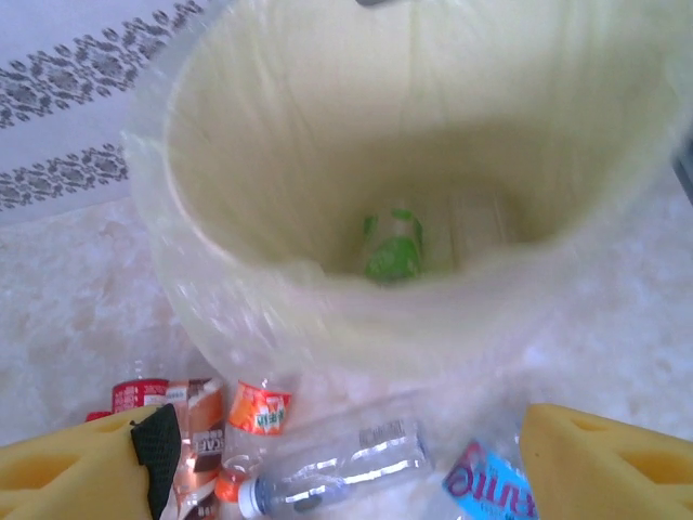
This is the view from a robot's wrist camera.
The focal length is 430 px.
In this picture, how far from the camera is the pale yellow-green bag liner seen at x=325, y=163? The depth is 0.399 meters.
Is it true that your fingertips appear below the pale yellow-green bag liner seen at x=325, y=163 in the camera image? Yes.
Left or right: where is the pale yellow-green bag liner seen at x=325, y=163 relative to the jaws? It's left for the pale yellow-green bag liner seen at x=325, y=163.
